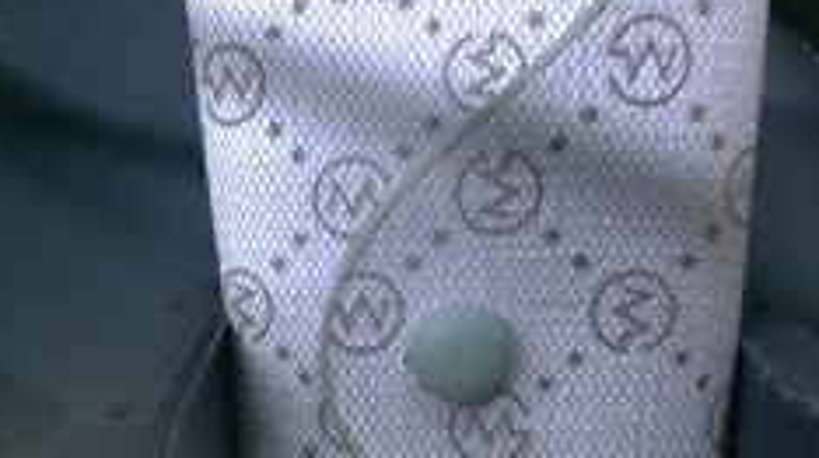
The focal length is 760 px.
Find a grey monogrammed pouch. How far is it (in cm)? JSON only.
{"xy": [491, 305], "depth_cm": 7.6}
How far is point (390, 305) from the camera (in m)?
0.077
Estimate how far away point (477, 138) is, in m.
0.072
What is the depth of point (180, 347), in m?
0.079
